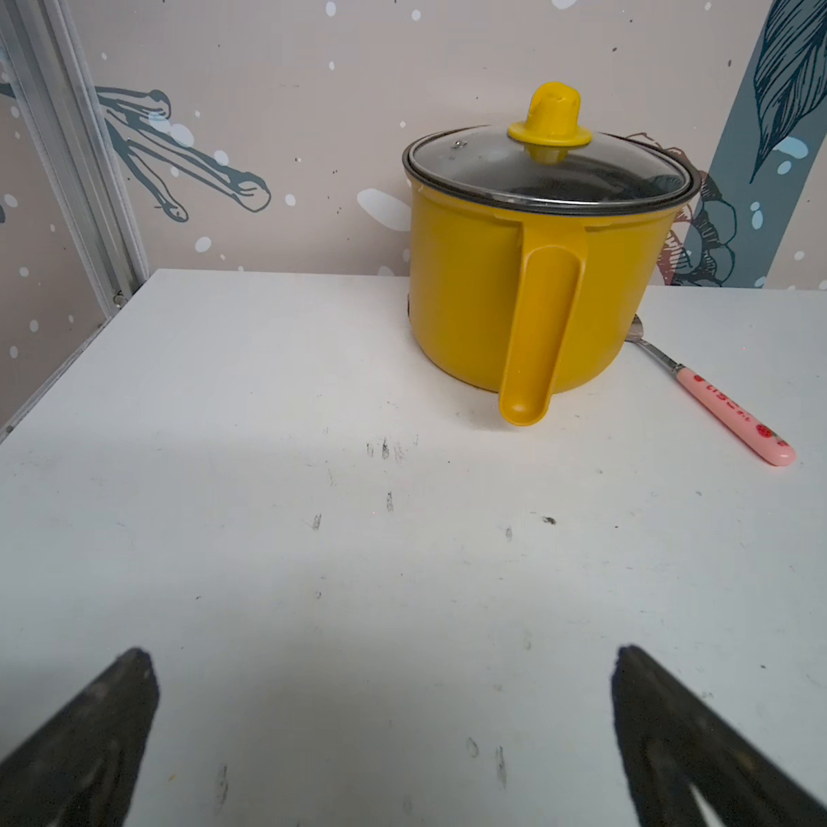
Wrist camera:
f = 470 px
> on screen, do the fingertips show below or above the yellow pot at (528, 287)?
The fingertips appear below the yellow pot at (528, 287) in the photo.
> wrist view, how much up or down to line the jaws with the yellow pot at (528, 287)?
It's 0.035 metres up.
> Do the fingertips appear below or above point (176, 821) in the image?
The fingertips appear above point (176, 821) in the image.
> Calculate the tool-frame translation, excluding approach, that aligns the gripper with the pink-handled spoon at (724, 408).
Move the gripper 0.217 metres right and 0.046 metres down.
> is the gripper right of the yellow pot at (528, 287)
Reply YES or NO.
NO
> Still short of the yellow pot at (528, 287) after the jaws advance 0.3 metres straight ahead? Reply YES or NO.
NO
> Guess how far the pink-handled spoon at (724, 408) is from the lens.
The depth is 0.291 metres.
